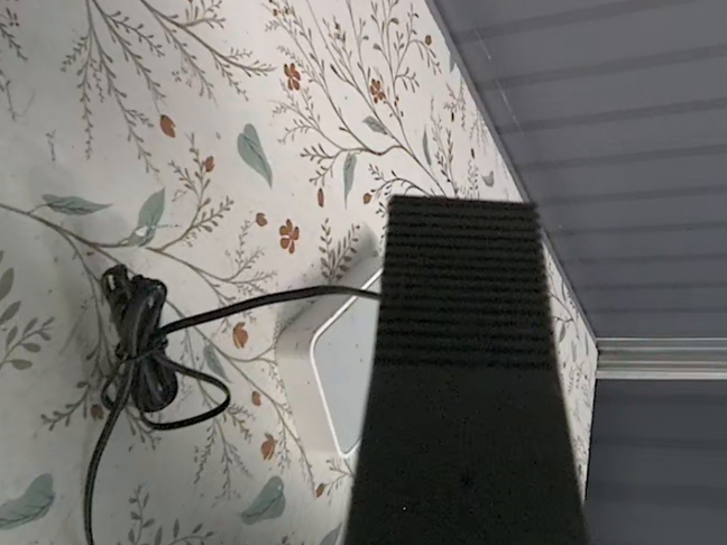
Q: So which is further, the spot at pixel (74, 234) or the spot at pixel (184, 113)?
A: spot at pixel (184, 113)
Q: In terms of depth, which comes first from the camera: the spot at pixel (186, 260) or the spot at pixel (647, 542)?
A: spot at pixel (186, 260)
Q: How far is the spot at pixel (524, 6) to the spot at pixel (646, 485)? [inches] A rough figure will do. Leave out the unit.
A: 24
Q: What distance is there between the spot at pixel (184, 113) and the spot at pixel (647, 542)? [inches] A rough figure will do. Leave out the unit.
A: 31
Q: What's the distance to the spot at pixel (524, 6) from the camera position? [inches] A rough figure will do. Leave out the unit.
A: 23
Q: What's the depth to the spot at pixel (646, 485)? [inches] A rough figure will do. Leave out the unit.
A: 36
